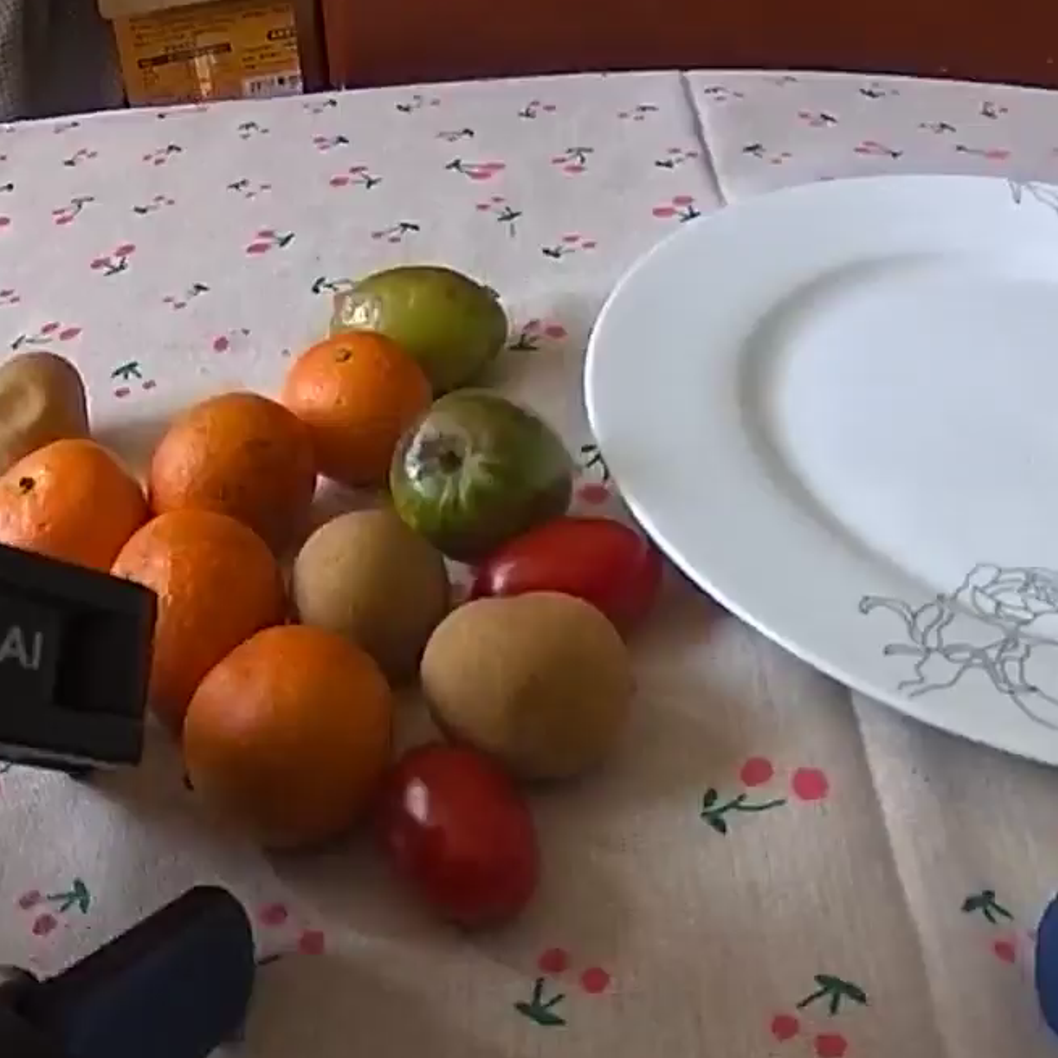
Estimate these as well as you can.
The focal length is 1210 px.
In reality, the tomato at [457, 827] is 1.0 inches wide.
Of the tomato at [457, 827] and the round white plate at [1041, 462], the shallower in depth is the tomato.
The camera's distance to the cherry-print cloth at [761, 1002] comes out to 5.9 inches.
